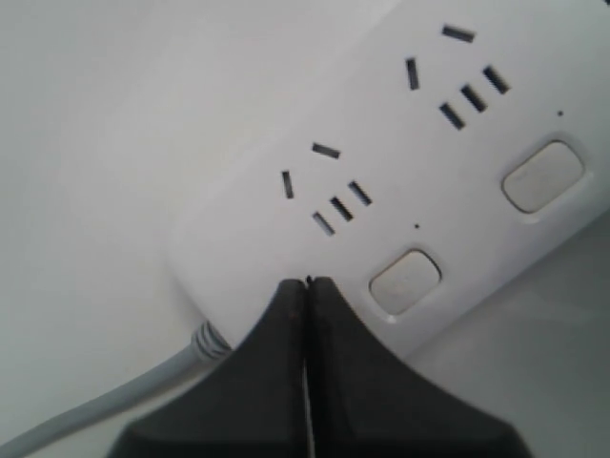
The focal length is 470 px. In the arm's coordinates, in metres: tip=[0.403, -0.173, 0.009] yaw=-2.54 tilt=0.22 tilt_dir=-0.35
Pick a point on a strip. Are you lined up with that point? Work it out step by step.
Strip: pixel (381, 125)
Where the gripper would land: (320, 293)
Error right in the picture ≈ 0.017 m
Error up in the picture ≈ 0.053 m
Picture right, in the arm's axes = (cos(yaw), sin(yaw)) = (cos(-2.54), sin(-2.54)) = (-0.824, -0.566)
Picture up, in the arm's axes = (-sin(yaw), cos(yaw)) = (0.566, -0.824)
Move = error right * picture right + error up * picture up = 0.017 * (-0.824, -0.566) + 0.053 * (0.566, -0.824) = (0.016, -0.053) m
Goal = tip + move = (0.403, -0.173) + (0.016, -0.053) = (0.419, -0.226) m
Distance to move = sqrt(0.016^2 + (-0.053)^2) = 0.055 m
Lined up (within 0.02 m)? 0.055 >= 0.02, so no
